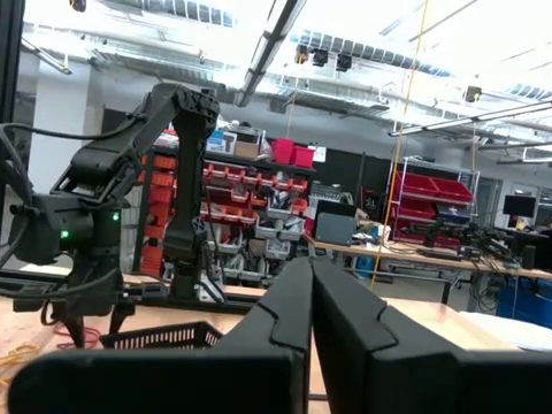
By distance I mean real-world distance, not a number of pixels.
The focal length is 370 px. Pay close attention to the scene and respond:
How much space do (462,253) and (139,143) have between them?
2.737 metres

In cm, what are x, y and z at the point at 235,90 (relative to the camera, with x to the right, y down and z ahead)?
(-49.9, -142.9, 454.0)

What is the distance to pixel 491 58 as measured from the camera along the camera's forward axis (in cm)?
386.2

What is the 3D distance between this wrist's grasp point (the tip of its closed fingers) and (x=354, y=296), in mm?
33

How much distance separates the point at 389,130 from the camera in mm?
4714

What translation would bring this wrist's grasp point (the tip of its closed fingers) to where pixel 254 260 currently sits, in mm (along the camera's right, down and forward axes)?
(-151, 336, 2363)

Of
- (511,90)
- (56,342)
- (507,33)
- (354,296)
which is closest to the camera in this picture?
(354,296)

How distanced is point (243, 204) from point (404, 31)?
2.526 m

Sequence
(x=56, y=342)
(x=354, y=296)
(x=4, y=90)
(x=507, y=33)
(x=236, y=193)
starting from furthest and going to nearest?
(x=507, y=33) > (x=236, y=193) > (x=4, y=90) > (x=56, y=342) > (x=354, y=296)

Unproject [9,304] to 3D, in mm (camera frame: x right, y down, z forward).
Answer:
(-462, 169, 633)

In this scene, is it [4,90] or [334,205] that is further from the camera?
[334,205]

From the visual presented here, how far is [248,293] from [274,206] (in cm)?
160.6

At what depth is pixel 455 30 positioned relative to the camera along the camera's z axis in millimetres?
3508

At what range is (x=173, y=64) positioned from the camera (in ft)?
14.482

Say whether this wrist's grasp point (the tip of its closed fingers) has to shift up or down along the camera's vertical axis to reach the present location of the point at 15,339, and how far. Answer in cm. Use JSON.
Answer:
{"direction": "down", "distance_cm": 17.3}

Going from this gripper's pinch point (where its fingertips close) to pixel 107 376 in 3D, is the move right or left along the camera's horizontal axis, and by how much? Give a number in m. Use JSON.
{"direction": "left", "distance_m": 0.025}

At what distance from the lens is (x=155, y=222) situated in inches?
107.95

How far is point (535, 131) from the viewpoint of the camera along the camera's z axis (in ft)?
15.496

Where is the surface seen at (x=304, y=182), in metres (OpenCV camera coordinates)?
(0.187, -0.164, 2.472)

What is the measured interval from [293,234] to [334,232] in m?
0.264

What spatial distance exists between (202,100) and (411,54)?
12.104 feet

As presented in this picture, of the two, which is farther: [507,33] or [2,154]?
[507,33]

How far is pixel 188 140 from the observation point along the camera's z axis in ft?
2.237

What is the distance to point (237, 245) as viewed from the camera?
2.422 m

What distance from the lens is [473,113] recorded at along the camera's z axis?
4653 millimetres

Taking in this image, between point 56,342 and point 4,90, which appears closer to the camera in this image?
point 56,342

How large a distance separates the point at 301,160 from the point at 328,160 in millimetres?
1999
